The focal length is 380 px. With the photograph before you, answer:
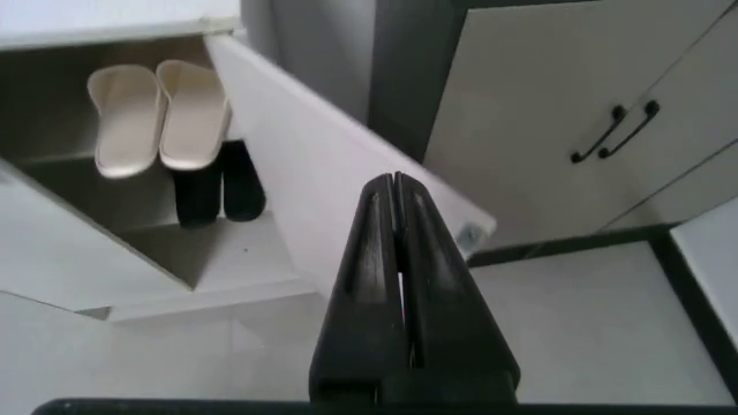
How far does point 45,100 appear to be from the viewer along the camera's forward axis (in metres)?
0.542

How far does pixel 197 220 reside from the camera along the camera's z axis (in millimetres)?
679

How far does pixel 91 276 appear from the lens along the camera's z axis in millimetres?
710

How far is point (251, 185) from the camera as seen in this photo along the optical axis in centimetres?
72.8

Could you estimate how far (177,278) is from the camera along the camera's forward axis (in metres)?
0.839

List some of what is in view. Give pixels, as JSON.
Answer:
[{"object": "door", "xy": [334, 172]}]

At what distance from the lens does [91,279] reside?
0.727m
